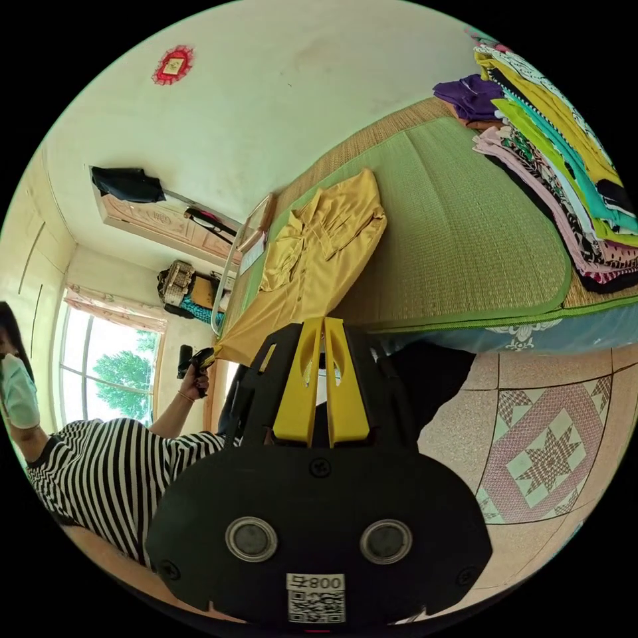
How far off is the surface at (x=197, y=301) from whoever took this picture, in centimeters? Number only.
294.8
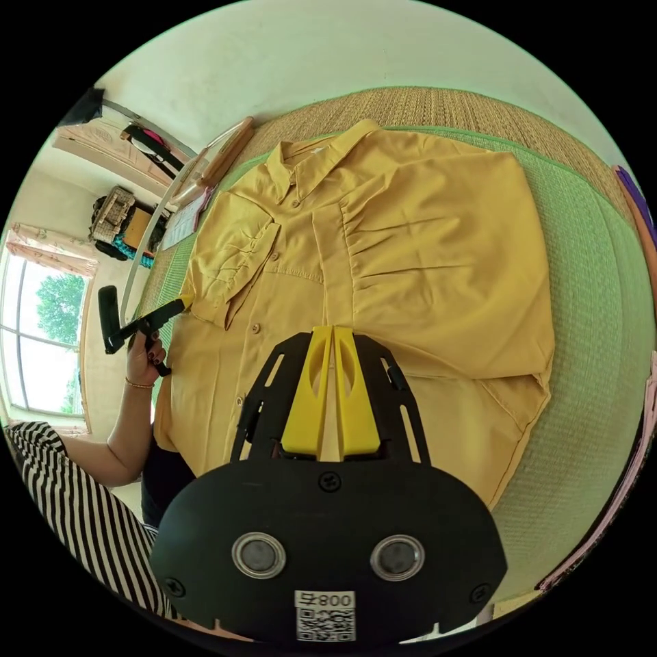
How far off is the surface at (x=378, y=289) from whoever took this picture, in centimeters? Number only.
22.5
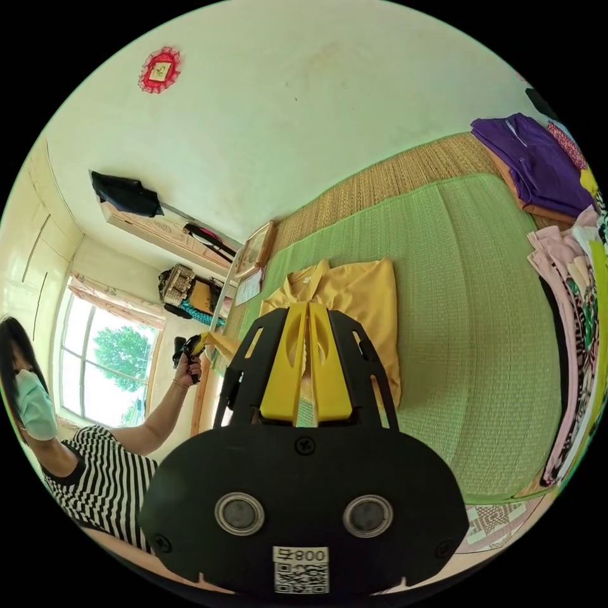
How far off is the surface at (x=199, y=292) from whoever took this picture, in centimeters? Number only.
305.0
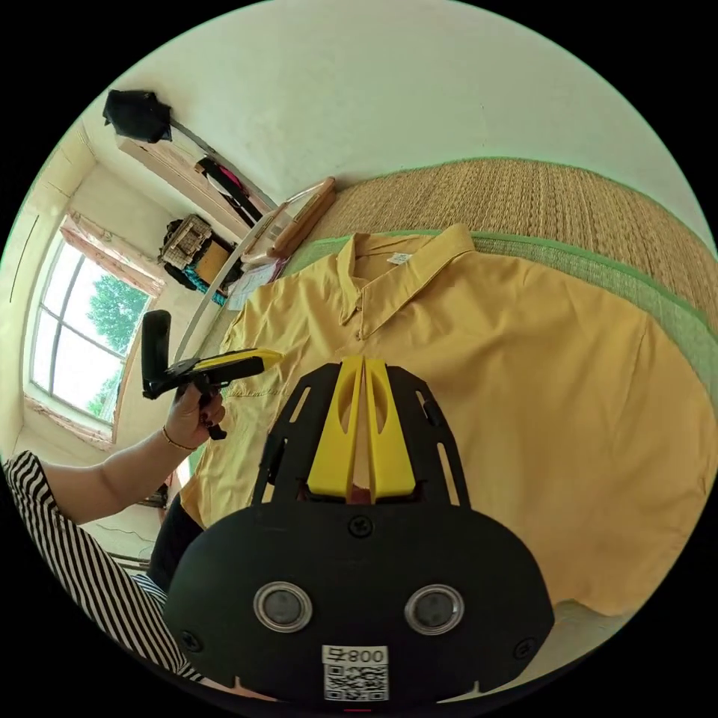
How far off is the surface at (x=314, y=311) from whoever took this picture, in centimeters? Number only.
43.5
